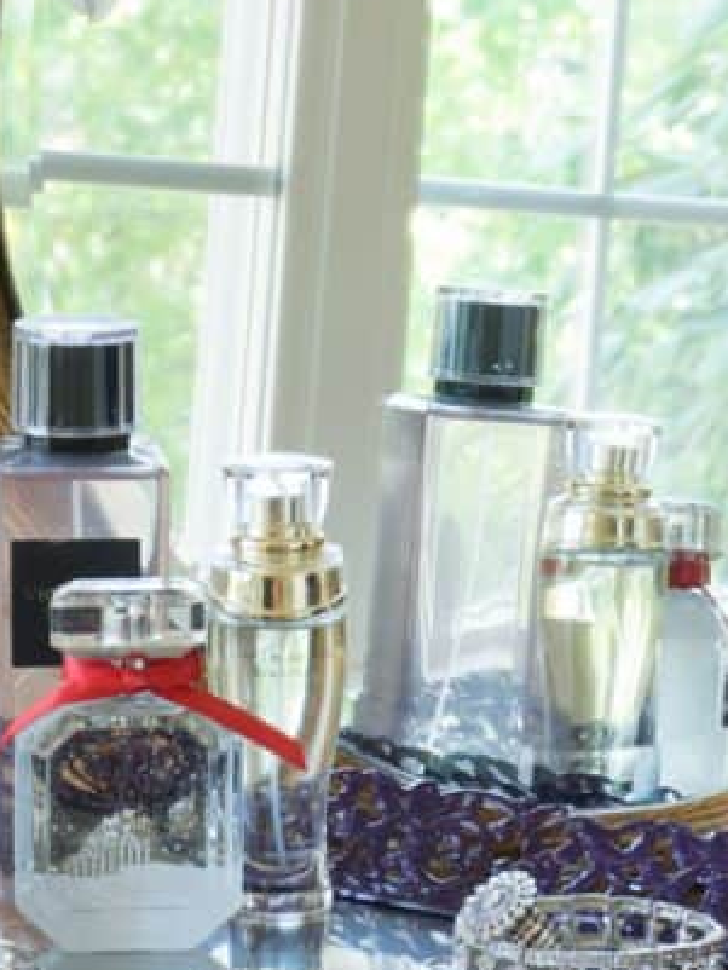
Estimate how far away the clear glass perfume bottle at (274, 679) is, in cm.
91.6
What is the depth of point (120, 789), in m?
0.872
